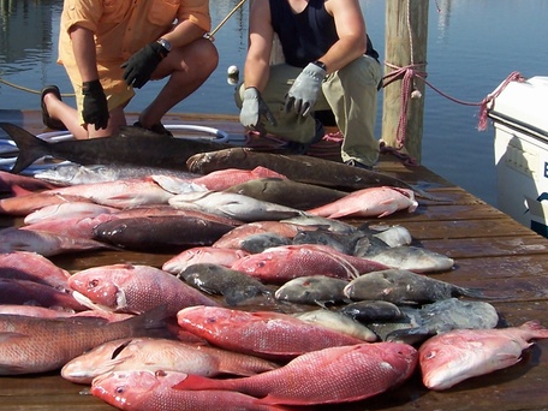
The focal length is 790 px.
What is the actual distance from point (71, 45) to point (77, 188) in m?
1.45

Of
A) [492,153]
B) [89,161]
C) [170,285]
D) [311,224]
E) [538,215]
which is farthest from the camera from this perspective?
[492,153]

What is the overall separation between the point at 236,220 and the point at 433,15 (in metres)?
36.4

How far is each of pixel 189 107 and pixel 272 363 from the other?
40.6 ft

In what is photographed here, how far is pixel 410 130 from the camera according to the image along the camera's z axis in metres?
6.35

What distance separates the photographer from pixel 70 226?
12.4 ft

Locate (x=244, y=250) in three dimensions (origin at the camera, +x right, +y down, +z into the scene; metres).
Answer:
(-0.14, 0.21, 3.66)

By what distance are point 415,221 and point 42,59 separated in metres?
18.6

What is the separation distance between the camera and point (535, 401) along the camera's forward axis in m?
2.67

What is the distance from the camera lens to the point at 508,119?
615 centimetres

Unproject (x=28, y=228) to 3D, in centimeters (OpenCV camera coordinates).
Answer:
(-114, 11, 362)

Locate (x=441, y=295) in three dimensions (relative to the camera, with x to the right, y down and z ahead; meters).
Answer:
(0.69, 0.37, 3.30)

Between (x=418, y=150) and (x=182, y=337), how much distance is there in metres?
4.08

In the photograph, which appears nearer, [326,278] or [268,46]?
[326,278]

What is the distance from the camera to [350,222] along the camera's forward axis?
14.3 ft

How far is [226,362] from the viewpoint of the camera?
266 cm

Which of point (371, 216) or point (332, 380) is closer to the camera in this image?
point (332, 380)

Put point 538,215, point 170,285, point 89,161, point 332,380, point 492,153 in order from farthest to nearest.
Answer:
point 492,153 → point 538,215 → point 89,161 → point 170,285 → point 332,380

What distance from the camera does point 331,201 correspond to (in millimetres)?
4513

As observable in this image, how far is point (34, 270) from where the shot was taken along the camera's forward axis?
3.22 metres

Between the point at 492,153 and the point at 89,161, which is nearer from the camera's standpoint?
the point at 89,161

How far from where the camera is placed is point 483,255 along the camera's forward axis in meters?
4.03

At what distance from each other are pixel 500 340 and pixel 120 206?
2129 mm
